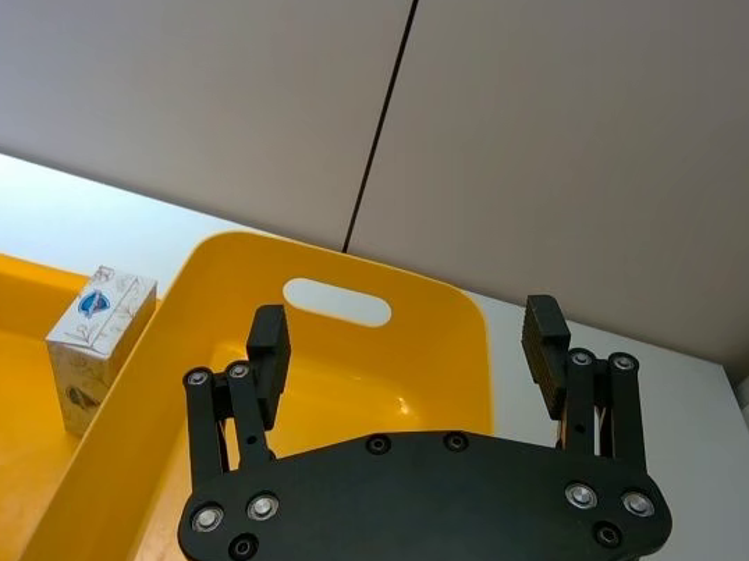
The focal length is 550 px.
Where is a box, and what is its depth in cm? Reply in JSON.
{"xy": [93, 337], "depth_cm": 29.3}
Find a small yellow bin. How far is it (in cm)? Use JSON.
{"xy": [412, 372], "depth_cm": 43.0}
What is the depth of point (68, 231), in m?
0.47
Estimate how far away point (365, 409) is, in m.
0.43
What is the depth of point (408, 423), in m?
0.43
